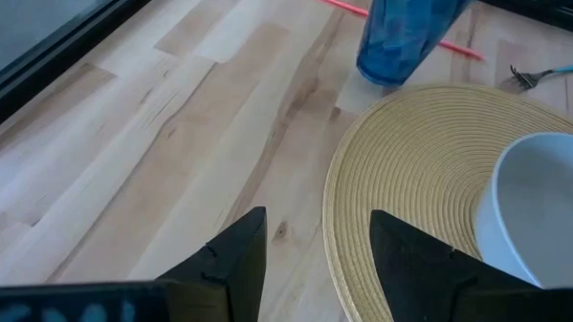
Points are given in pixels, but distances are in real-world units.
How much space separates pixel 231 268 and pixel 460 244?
0.896 feet

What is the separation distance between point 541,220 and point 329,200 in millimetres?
207

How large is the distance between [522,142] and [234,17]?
0.350 metres

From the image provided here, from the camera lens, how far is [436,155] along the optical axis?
319 mm

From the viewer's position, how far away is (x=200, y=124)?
31.4 cm

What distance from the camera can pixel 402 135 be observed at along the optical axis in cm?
32.9

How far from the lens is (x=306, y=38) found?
0.398 m

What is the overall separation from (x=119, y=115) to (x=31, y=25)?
167 millimetres

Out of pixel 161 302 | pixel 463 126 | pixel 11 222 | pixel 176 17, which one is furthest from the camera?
pixel 176 17

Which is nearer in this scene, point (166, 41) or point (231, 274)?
point (231, 274)

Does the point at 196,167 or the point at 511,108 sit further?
the point at 511,108

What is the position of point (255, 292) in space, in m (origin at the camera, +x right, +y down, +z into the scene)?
(-0.009, 0.037, 0.086)

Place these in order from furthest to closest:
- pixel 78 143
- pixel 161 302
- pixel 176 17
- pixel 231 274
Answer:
1. pixel 176 17
2. pixel 78 143
3. pixel 231 274
4. pixel 161 302

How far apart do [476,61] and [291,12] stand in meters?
0.257

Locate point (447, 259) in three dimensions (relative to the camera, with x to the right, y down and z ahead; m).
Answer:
(0.036, 0.022, 0.068)

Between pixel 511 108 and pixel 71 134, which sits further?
pixel 511 108

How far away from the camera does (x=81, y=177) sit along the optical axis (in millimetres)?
273

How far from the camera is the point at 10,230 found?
0.804 feet

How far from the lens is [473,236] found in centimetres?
27.7

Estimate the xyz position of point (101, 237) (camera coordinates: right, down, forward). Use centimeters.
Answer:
(-14.8, 6.1, 24.9)

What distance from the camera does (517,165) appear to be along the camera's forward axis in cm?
27.4

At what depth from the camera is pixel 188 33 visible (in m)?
0.380

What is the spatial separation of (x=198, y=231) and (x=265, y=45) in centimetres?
24.1
